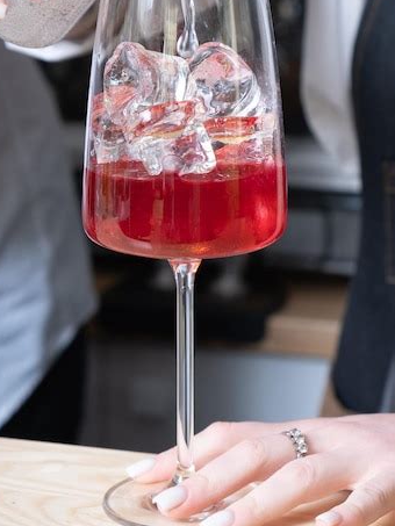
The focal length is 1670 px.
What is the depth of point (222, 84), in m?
0.706
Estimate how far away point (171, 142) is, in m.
0.700
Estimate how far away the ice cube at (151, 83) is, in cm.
70.6
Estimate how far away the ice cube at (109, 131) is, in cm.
71.9
